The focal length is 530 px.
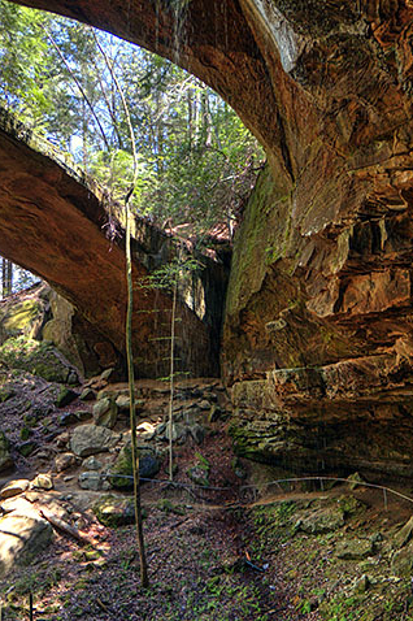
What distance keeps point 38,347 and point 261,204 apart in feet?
34.9

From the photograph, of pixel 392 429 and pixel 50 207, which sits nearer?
pixel 392 429

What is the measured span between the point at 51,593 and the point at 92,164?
513 inches

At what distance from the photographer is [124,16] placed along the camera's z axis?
30.4ft

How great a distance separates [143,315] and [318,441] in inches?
257

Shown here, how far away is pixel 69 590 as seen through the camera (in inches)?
370

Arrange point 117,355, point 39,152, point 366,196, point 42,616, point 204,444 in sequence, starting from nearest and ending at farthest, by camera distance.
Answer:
point 366,196 → point 42,616 → point 39,152 → point 204,444 → point 117,355

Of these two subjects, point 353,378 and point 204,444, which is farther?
point 204,444

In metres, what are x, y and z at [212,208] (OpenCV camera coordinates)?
(0.16, -2.73, 14.54)

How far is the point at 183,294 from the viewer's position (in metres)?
15.4

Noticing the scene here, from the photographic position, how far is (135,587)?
9.17 meters

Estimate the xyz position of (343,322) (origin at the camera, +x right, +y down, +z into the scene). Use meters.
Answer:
(1.97, 0.19, 7.67)

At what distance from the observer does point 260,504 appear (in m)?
11.5

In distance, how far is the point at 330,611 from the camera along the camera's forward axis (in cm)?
718

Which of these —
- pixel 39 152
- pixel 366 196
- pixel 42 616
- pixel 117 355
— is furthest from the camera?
pixel 117 355

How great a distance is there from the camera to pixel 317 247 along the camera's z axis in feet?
24.2

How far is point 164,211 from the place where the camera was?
15.3 meters

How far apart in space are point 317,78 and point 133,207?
1024cm

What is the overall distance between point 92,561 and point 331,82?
30.4ft

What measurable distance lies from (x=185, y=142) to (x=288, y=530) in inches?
440

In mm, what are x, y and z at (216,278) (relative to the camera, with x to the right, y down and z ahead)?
(288, -898, 15655)

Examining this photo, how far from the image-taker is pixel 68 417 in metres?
15.3
